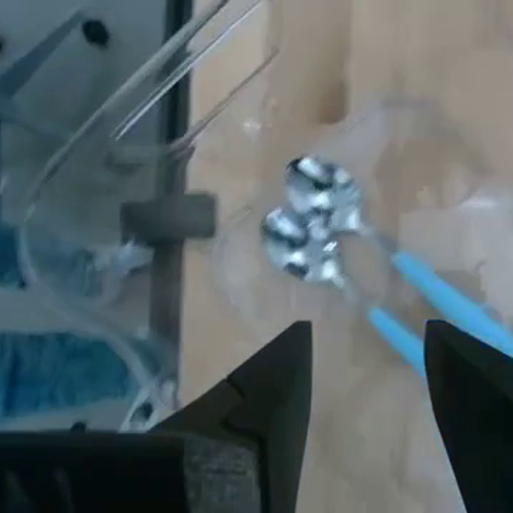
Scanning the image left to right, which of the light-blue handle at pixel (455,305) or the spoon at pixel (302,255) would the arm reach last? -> The light-blue handle
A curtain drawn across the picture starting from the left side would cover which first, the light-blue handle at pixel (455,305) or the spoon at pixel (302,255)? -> The spoon
